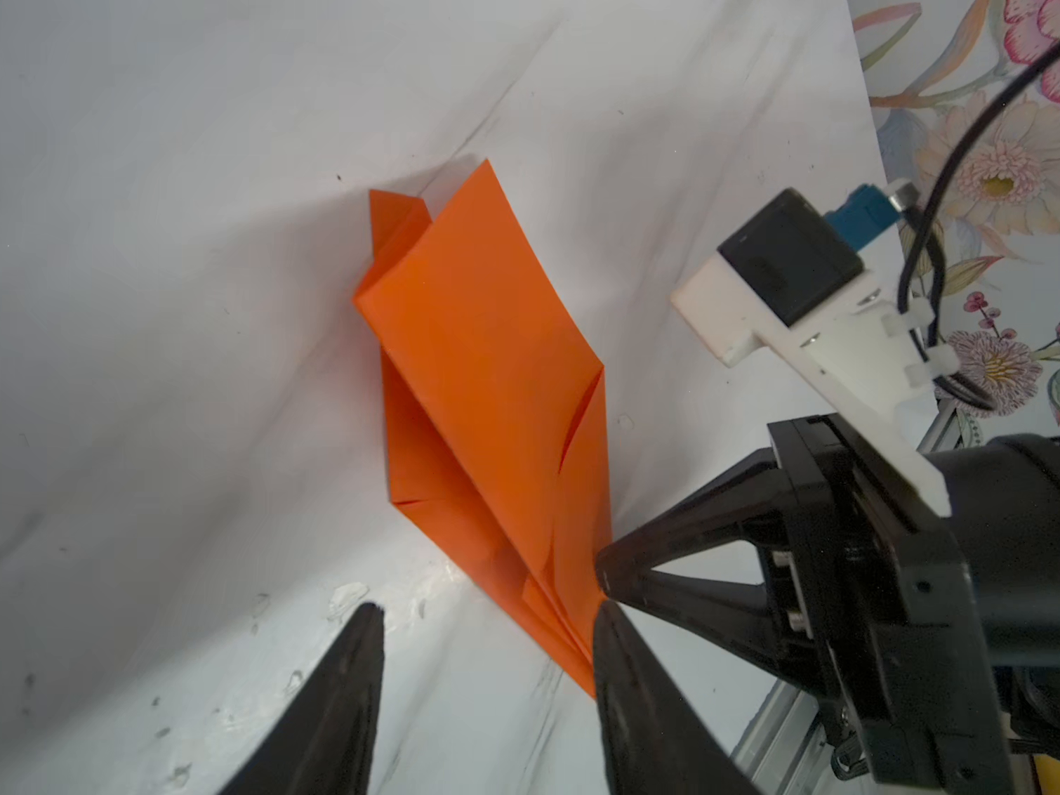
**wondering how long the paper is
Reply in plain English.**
around 15.7 centimetres

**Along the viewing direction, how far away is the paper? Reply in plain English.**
I'd say 16.4 centimetres.

